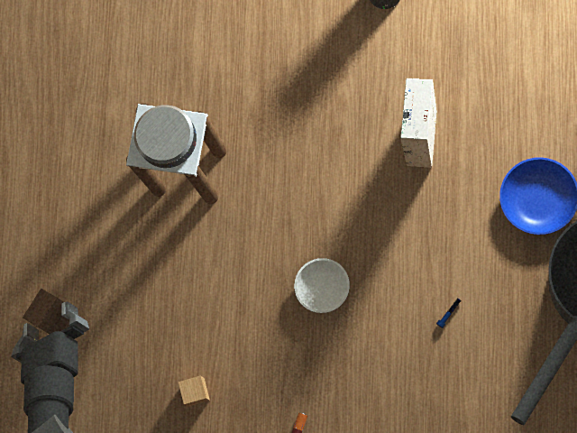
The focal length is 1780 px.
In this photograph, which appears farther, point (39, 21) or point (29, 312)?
point (39, 21)

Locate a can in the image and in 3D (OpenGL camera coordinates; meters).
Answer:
[165, 136], at (-0.172, 0.112, -2.486)

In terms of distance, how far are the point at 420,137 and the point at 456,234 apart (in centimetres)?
20.7

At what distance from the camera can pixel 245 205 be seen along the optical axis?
2.686 m

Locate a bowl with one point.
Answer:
(322,285)

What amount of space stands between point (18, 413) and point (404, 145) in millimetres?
704

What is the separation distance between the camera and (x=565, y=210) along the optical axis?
2.617 m

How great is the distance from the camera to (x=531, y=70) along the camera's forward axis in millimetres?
2677

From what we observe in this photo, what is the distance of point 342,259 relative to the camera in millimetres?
2652

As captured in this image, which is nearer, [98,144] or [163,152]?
[163,152]

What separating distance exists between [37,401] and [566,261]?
2.602 feet

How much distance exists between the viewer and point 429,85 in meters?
2.513

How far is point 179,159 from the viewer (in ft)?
8.153

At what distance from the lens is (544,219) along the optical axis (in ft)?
8.610

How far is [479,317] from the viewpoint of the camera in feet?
8.566

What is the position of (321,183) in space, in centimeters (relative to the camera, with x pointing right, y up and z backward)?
(5.0, 5.0, -267.9)

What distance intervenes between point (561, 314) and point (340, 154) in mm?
409

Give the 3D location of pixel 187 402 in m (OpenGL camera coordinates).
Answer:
(-0.147, -0.272, -2.600)
